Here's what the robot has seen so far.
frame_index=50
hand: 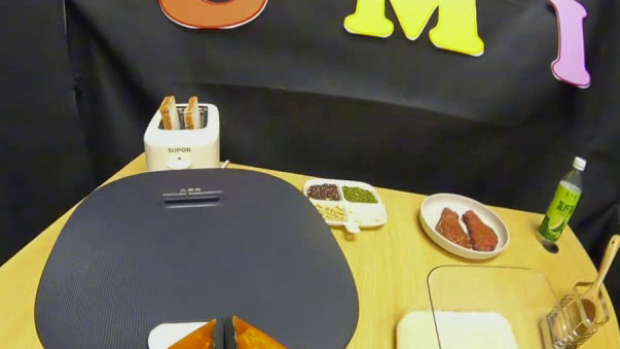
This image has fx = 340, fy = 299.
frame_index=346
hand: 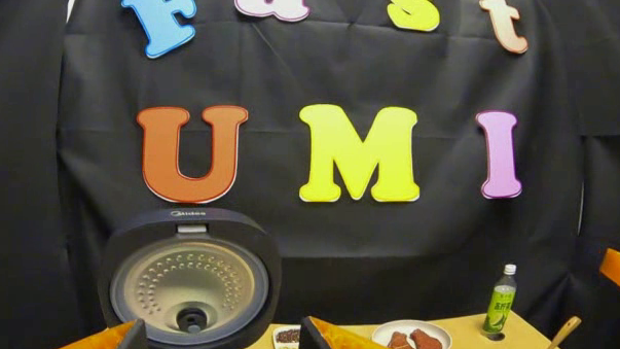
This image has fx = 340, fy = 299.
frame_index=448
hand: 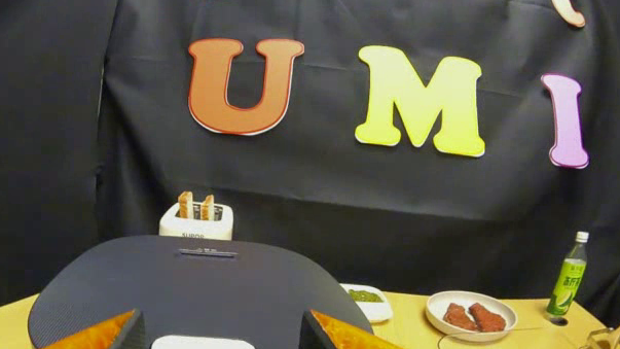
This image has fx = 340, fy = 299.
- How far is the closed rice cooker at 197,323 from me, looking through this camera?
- Around 15.2 cm.
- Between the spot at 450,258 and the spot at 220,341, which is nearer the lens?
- The spot at 220,341.
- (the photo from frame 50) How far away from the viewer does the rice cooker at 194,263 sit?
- Around 16.5 cm.
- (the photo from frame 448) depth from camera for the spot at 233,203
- Around 74.6 cm.
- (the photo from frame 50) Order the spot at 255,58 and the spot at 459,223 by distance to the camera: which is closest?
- The spot at 459,223.
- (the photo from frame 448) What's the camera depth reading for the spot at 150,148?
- Around 75.4 cm.
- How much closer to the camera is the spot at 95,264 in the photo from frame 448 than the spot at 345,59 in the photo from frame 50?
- 47.8 cm.
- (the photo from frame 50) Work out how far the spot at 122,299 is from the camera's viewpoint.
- Around 13.3 cm.
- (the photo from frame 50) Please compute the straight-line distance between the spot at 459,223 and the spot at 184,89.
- Around 65.4 cm.
